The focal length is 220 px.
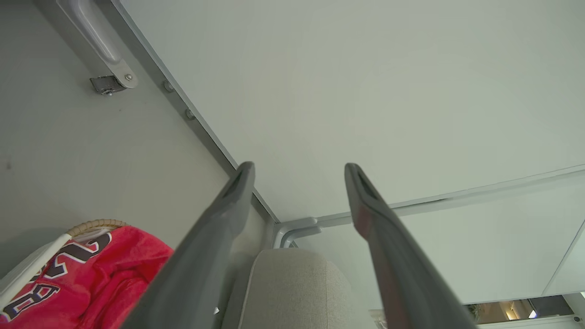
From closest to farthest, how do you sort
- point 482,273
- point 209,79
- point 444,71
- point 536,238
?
1. point 444,71
2. point 209,79
3. point 536,238
4. point 482,273

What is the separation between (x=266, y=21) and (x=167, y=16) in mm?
230

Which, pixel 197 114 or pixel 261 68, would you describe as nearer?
pixel 261 68

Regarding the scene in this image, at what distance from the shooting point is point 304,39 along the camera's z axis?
50.5 cm

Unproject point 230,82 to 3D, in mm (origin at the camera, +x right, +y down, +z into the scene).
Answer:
(-165, -197, 585)

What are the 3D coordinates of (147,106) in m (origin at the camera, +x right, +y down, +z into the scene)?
(-0.392, -0.136, 0.590)

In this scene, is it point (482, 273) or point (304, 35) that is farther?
point (482, 273)

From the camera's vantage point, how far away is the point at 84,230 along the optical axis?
28.0 centimetres

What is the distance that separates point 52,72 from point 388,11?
0.681m

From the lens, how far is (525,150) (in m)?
0.605

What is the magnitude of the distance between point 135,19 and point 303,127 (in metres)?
0.492

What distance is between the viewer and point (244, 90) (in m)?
0.596

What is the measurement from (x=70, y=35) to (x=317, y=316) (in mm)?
827

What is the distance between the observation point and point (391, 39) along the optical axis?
0.483 meters

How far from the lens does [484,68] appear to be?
49.0 cm

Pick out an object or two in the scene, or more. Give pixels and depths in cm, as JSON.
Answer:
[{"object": "clothing", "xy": [91, 283], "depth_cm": 30.7}]

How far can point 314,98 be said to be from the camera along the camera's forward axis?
594 millimetres

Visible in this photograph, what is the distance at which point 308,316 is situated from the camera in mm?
503
